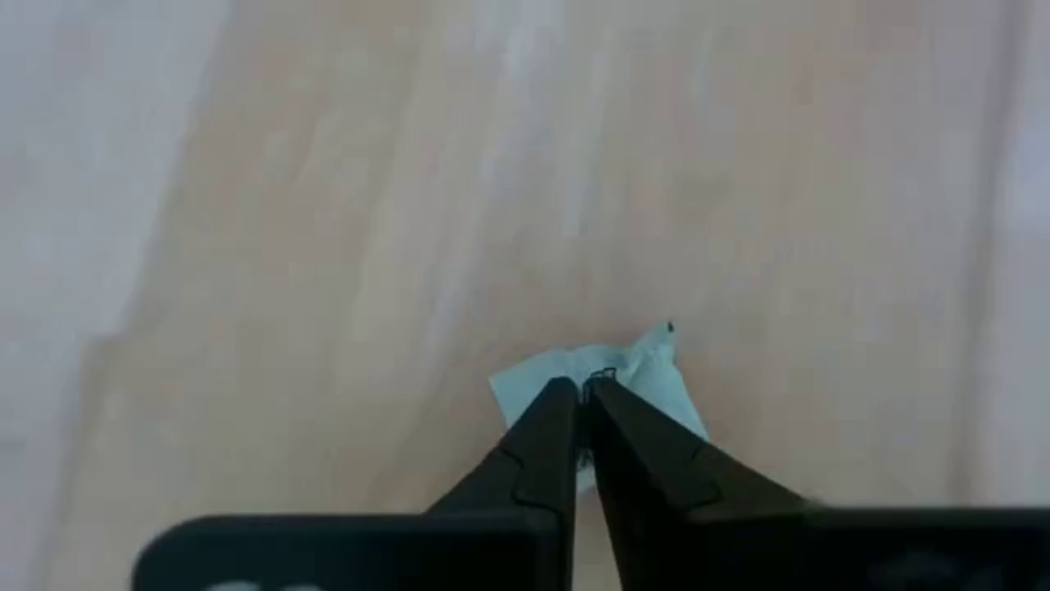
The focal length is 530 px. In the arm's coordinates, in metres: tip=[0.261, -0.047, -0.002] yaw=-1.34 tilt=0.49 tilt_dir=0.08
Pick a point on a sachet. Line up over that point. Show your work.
Sachet: at (657, 352)
Where the gripper would land: (569, 391)
Offset right in the picture ≈ 0.020 m
Offset up in the picture ≈ 0.009 m
Picture right, in the arm's axes = (cos(yaw), sin(yaw)) = (cos(-1.34), sin(-1.34)) = (0.229, -0.973)
Picture up, in the arm's axes = (-sin(yaw), cos(yaw)) = (0.973, 0.229)
Move = offset right × picture right + offset up × picture up = 0.020 × (0.229, -0.973) + 0.009 × (0.973, 0.229) = (0.013, -0.017) m
Goal = tip + move = (0.261, -0.047) + (0.013, -0.017) = (0.274, -0.064) m
Length of the move = √(0.013² + (-0.017)²) = 0.021 m
Lined up already (within 0.02 m)? 0.021 ≥ 0.02, so no
